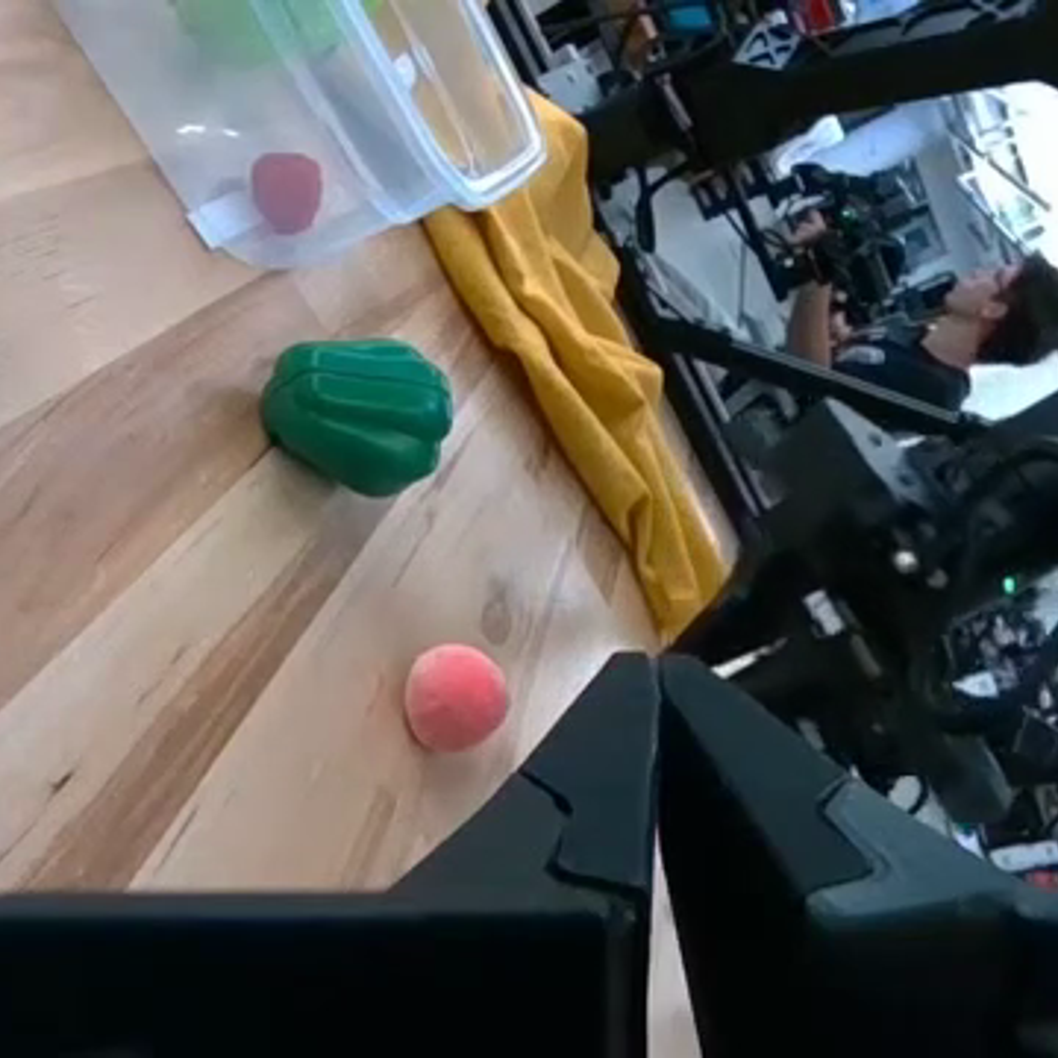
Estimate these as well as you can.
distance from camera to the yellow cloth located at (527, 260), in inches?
About 19.7 in
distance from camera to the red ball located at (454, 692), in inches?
About 11.8 in
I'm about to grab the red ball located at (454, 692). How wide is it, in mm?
About 32 mm
